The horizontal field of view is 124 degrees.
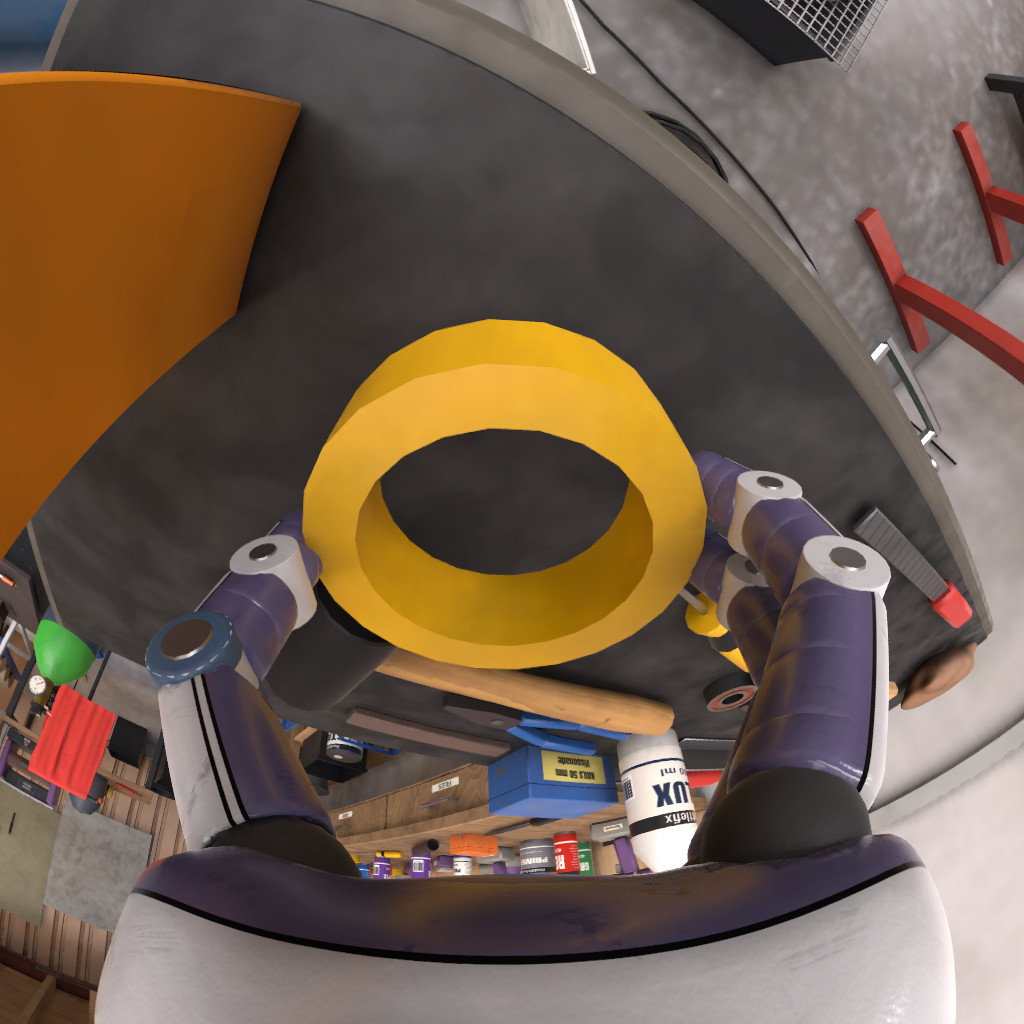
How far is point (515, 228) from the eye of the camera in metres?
0.13

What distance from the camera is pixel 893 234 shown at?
879 millimetres

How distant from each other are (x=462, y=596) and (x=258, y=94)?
162mm

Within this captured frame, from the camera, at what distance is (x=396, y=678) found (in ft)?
1.02

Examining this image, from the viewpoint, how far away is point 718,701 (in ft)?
1.14

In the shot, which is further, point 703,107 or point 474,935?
point 703,107

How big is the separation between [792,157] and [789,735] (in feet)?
4.40

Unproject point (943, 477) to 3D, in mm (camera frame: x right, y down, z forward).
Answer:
(1273, -102, 982)

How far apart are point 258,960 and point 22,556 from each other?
1467 millimetres

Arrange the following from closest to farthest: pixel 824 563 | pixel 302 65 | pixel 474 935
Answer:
pixel 474 935, pixel 824 563, pixel 302 65

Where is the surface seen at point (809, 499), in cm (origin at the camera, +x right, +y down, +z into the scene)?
(15.9, -0.7, 21.9)

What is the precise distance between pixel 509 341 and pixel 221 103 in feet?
0.29

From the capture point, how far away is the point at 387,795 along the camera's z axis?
1331 millimetres

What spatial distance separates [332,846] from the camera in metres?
0.05

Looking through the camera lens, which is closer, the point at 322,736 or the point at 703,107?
the point at 703,107

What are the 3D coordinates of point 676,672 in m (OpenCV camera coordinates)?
(0.125, 0.122, 0.330)

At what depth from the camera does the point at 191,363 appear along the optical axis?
15.2 centimetres

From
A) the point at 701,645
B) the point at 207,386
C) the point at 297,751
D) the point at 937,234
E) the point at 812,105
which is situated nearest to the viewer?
the point at 207,386

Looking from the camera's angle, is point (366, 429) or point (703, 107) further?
point (703, 107)

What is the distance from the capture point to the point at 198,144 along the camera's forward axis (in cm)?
6.4

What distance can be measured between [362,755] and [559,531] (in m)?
2.57

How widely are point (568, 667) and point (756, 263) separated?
0.27 meters

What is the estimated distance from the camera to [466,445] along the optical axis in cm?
18.9
